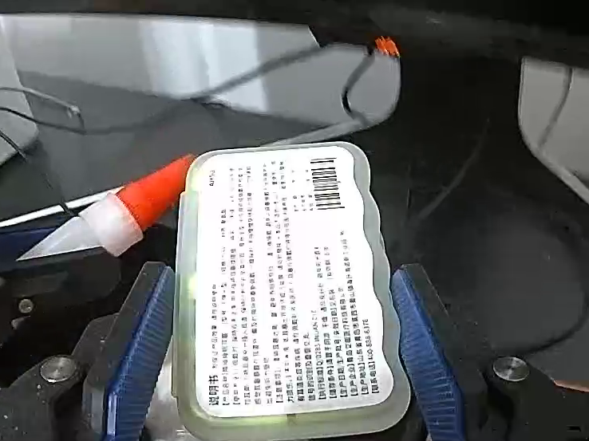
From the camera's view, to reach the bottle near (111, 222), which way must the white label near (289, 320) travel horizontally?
Left.
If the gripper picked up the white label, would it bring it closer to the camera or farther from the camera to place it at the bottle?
Farther.
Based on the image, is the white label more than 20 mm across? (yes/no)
Yes.
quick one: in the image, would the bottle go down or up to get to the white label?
Down.
